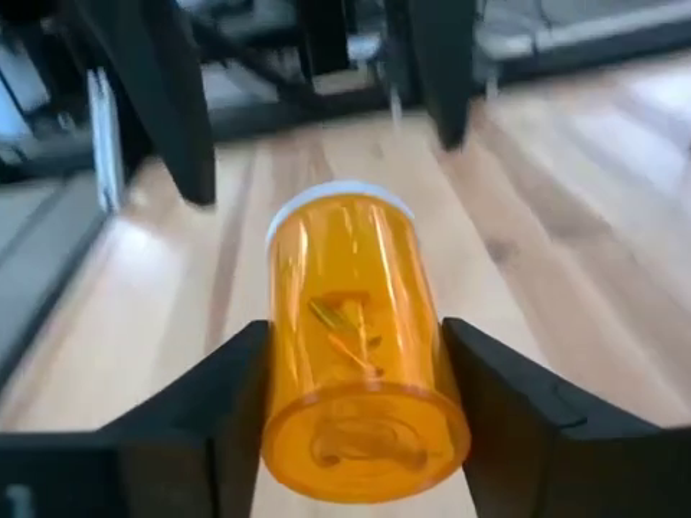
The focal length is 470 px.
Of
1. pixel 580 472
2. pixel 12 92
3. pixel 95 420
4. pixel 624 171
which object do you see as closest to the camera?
pixel 580 472

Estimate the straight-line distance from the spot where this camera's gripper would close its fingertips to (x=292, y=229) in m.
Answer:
0.030

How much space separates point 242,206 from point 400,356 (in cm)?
36.6

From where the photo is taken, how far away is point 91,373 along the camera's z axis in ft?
0.919

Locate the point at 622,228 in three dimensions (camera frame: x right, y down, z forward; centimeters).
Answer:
(18.2, -2.0, 32.2)

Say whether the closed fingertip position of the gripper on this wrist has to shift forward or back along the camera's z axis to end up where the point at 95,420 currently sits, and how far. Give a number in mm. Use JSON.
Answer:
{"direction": "forward", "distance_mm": 140}

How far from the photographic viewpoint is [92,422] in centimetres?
25.0

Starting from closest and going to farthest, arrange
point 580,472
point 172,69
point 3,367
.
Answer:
1. point 580,472
2. point 172,69
3. point 3,367

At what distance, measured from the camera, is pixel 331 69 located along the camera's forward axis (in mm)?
912

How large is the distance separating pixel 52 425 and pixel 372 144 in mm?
375

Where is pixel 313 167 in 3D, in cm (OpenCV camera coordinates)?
(-3.4, -9.2, 46.9)

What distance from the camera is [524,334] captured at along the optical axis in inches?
10.27

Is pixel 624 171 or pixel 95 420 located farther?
pixel 624 171

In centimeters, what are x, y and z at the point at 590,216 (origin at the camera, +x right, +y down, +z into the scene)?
(16.9, -2.9, 33.7)

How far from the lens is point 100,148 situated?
0.480m

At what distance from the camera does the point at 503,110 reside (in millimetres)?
504

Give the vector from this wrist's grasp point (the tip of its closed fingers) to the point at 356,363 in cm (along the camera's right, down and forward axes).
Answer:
(0.1, -0.1, -3.0)

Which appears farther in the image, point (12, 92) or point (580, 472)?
point (12, 92)

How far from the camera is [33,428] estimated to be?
0.251m

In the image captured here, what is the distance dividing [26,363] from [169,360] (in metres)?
0.107

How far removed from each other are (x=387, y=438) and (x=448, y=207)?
1.012 ft

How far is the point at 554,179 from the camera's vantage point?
38.2 centimetres

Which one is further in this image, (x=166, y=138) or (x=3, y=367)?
(x=3, y=367)

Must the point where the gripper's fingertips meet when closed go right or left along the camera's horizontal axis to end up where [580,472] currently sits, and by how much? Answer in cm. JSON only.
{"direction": "right", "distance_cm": 2.7}

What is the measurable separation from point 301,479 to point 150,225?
0.388 metres

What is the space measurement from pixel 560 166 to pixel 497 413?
0.368m

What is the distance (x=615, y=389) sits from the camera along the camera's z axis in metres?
0.227
